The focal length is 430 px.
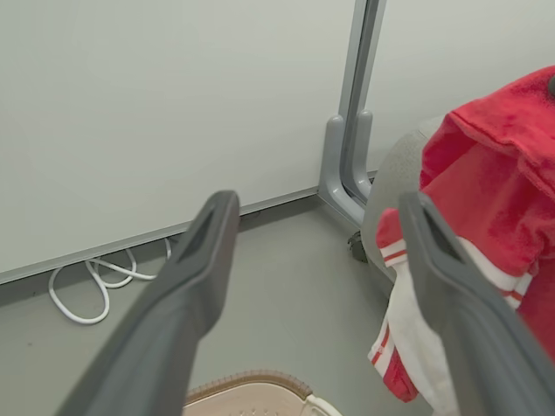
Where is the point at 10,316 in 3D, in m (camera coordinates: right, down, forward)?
(-0.408, 0.166, 0.711)

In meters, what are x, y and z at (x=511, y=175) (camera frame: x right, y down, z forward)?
(0.101, -0.014, 0.172)

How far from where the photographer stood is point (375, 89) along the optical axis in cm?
84.1

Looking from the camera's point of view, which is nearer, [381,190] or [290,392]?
[290,392]

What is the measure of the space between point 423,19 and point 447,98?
230 mm

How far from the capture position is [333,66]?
29.90 inches

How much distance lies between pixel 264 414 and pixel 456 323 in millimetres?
462

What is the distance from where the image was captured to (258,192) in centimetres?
83.8

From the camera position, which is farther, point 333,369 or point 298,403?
point 333,369

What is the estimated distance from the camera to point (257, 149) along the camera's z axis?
0.780 meters

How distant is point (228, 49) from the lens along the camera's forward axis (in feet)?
2.118

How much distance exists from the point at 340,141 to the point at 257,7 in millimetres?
327

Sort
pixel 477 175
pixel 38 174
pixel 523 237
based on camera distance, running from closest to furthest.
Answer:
pixel 523 237, pixel 477 175, pixel 38 174

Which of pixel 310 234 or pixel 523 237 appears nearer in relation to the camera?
pixel 523 237

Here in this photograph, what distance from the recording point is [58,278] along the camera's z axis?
776 millimetres

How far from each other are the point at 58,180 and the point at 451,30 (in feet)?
2.568

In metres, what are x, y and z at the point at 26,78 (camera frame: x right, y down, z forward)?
(-0.307, -0.160, 0.542)

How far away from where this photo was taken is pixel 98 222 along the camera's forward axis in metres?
0.704

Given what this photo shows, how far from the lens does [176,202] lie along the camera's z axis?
0.756 meters

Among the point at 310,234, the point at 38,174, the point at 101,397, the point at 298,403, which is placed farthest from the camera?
the point at 310,234

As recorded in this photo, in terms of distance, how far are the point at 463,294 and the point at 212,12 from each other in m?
0.623

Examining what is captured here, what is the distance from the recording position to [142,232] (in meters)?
0.757

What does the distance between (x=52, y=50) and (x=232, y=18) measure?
0.242 metres
